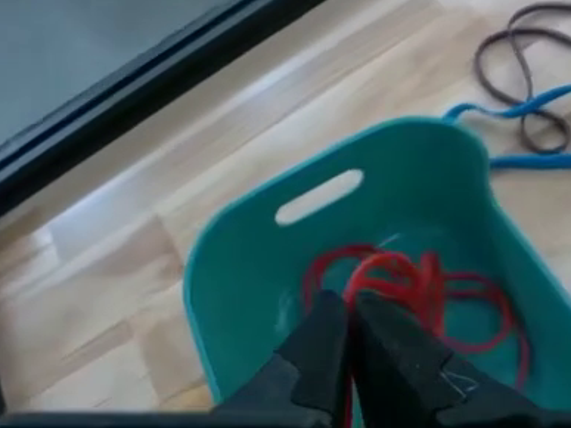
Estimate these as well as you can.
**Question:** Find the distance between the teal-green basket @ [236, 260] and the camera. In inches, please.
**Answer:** 6.5 inches

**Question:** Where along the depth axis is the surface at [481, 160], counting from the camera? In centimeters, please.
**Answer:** 14.6 centimeters

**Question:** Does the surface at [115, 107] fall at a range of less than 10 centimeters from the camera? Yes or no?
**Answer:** no

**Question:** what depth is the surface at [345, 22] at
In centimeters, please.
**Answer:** 25.5 centimeters

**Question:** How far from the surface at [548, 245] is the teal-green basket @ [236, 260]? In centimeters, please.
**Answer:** 11.9 centimeters

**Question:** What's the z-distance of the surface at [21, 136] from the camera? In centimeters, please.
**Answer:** 26.8 centimeters

